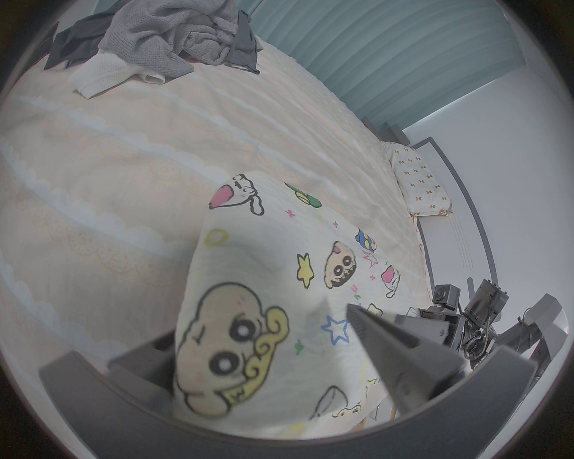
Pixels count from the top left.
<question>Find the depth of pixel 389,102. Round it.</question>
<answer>40in</answer>
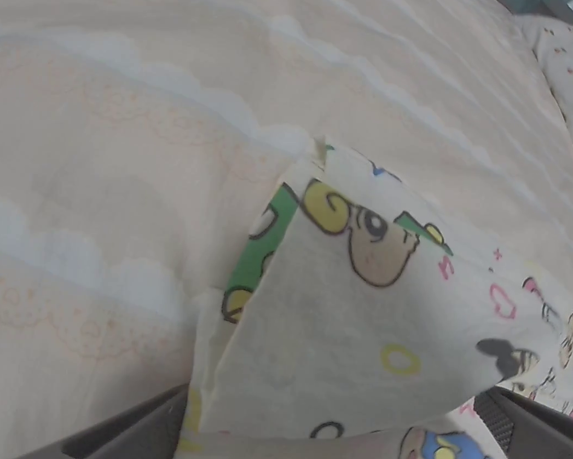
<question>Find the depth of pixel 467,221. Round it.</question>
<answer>6in</answer>
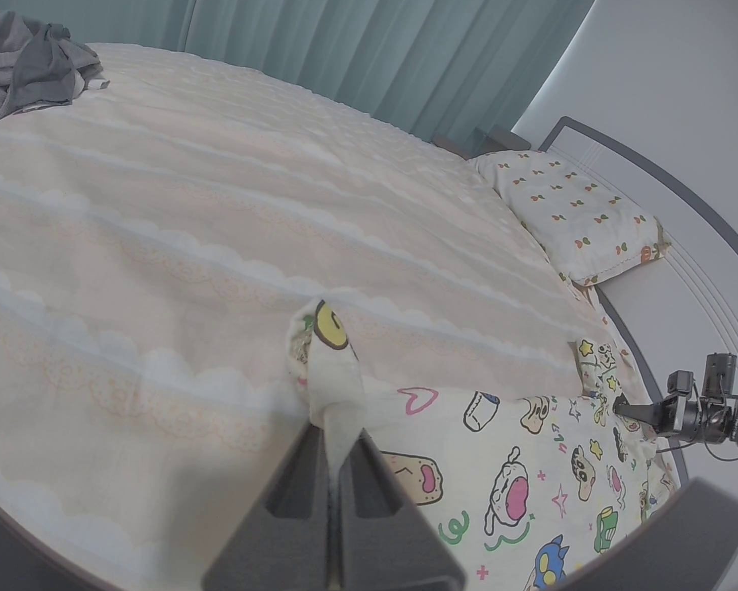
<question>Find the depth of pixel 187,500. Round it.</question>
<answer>3in</answer>
